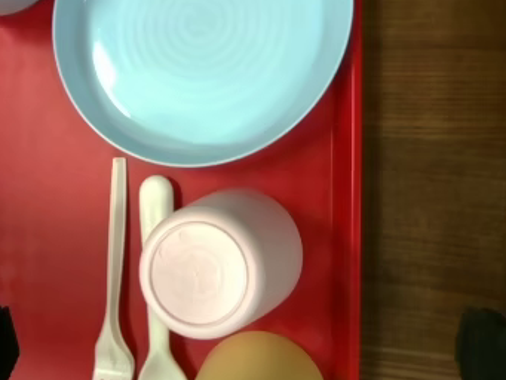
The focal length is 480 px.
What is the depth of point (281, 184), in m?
0.285
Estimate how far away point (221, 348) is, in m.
0.276
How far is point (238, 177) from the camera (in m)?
0.291
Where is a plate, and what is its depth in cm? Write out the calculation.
Position in the image: (202, 21)
Edges: (54, 25), (350, 25)
Span in the image = 350 − 54 = 296 px
True span ≈ 18.4 cm
Depth = focal length × true span / span in the image = 480 × 18.4 / 296 = 29.8 cm
